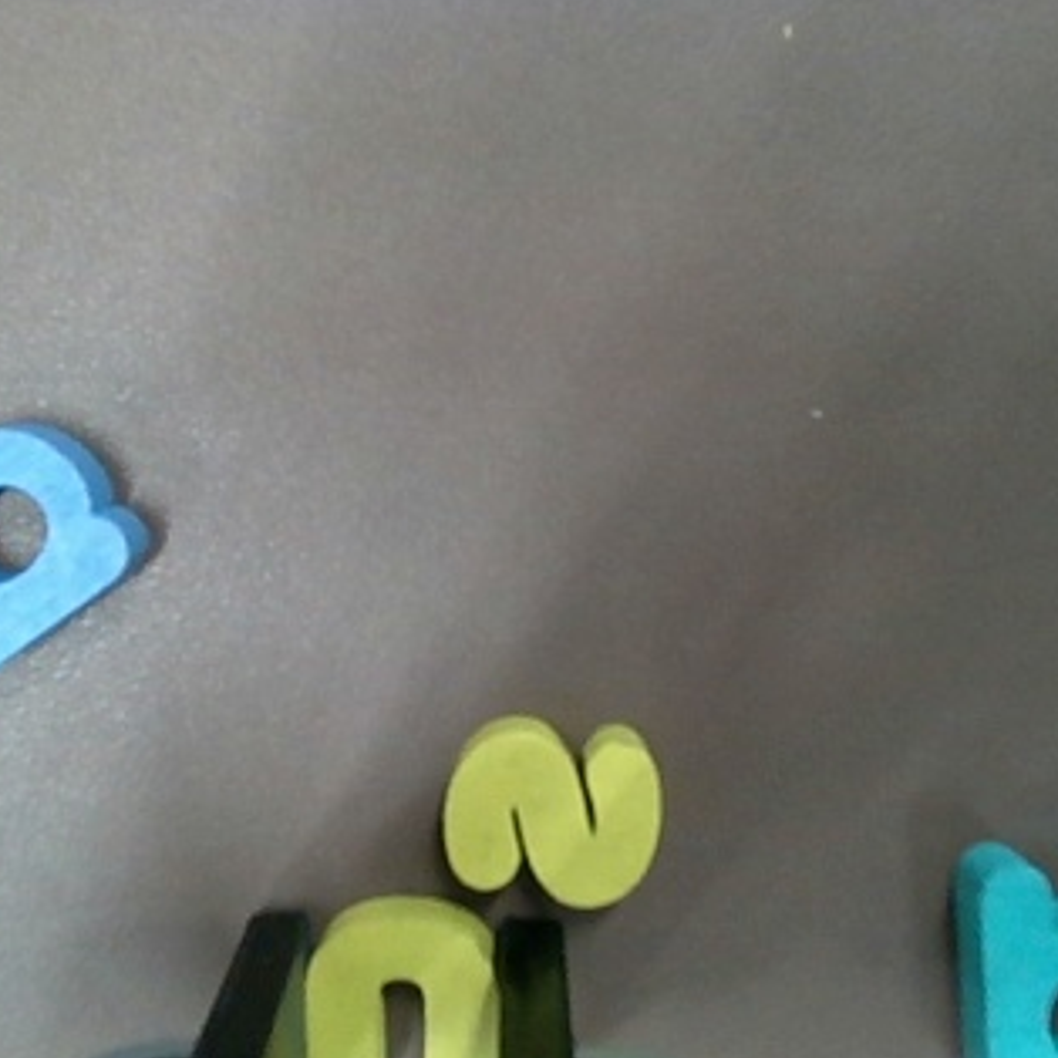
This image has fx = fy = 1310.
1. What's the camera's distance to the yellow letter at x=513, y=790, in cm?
15.0 cm, roughly.
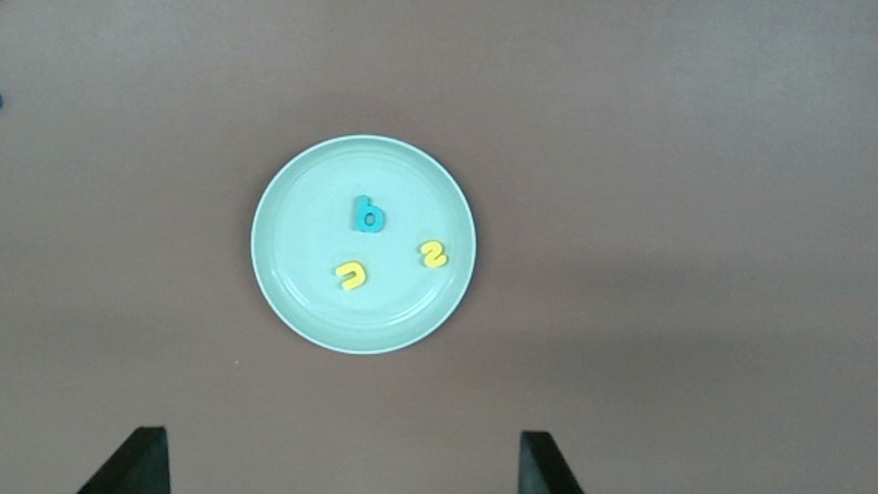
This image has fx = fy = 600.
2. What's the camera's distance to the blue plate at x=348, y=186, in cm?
53.6 cm, roughly.
